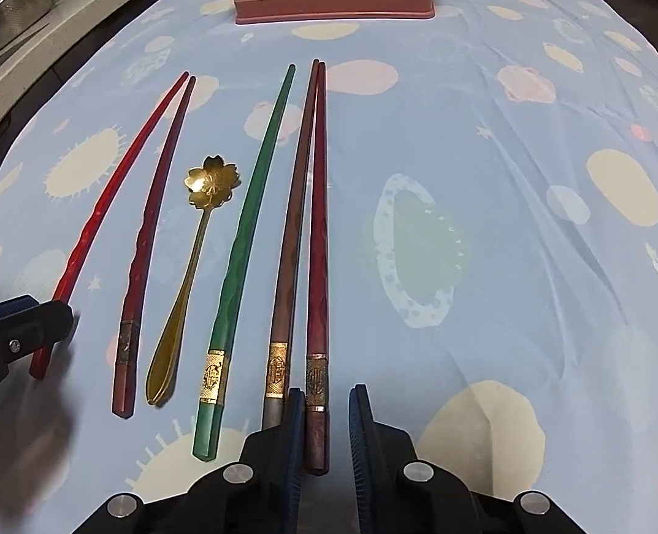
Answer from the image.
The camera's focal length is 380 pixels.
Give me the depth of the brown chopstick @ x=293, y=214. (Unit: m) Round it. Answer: 0.16 metres
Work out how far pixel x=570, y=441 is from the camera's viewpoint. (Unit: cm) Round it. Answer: 10 centimetres
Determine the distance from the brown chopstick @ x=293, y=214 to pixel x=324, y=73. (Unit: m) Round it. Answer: 0.12 metres
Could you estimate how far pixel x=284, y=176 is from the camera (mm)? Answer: 178 millimetres
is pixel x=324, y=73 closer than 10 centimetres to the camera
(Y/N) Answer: N
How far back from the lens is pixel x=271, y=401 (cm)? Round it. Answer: 12 centimetres
